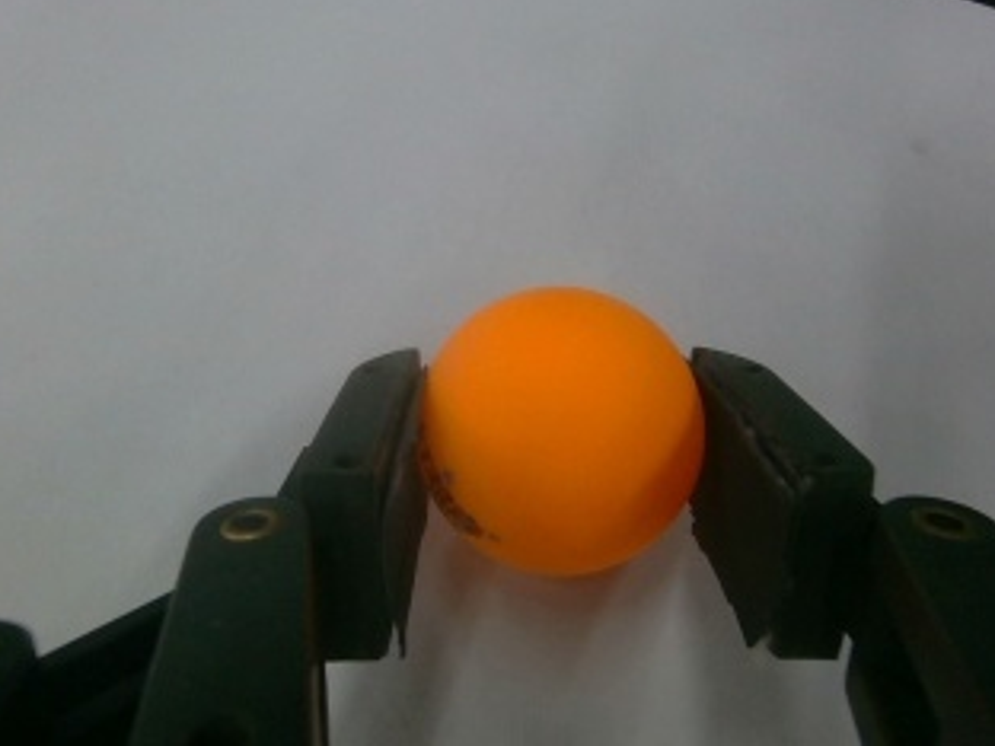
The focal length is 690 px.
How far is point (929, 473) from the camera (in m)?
0.13
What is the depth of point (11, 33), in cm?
17.0
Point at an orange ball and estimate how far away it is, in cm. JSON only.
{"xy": [559, 403], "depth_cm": 7.2}
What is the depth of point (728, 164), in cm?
17.1
